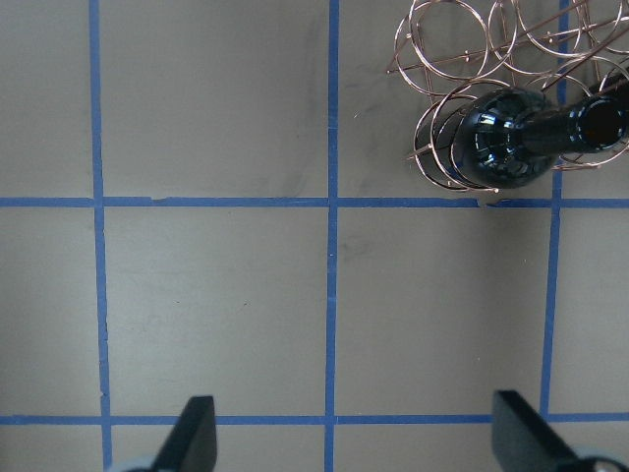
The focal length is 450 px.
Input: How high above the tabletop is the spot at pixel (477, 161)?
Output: roughly 0.16 meters
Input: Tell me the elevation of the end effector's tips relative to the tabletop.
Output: roughly 0.32 meters
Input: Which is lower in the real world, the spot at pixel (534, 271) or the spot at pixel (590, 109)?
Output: the spot at pixel (534, 271)
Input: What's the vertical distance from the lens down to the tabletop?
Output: roughly 0.48 meters
